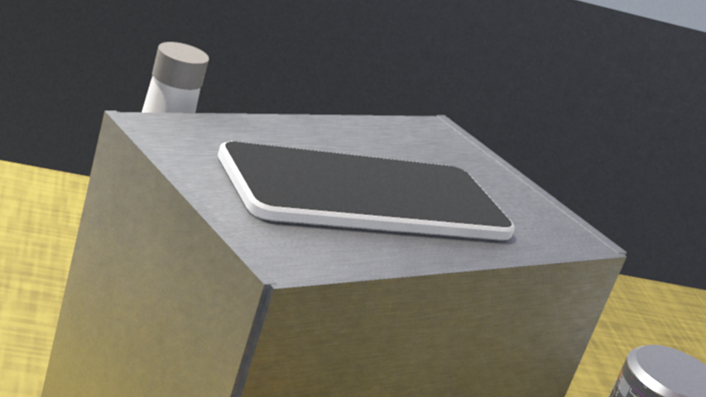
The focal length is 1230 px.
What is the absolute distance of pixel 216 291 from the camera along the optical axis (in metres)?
0.590

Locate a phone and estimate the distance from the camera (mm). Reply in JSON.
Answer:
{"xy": [362, 192], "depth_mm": 659}

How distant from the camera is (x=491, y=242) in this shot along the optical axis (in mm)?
670

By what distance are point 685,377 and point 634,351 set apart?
35 mm

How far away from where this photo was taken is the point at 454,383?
675mm

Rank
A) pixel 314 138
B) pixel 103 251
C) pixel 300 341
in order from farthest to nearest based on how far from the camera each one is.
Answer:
pixel 314 138 → pixel 103 251 → pixel 300 341

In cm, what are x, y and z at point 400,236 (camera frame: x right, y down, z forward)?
(2.5, 2.0, 64.4)

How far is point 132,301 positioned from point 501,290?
0.647ft

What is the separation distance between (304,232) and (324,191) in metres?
0.038

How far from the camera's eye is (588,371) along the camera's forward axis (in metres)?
1.009

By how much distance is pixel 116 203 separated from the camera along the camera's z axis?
0.669m

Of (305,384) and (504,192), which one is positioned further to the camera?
(504,192)

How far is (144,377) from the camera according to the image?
2.131ft

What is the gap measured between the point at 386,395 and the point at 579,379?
0.388 m

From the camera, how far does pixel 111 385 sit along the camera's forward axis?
0.680 metres

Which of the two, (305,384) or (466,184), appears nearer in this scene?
(305,384)

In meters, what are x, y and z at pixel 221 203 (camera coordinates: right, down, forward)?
(-0.066, 0.002, 0.618)

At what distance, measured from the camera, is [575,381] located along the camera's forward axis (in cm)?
98.9
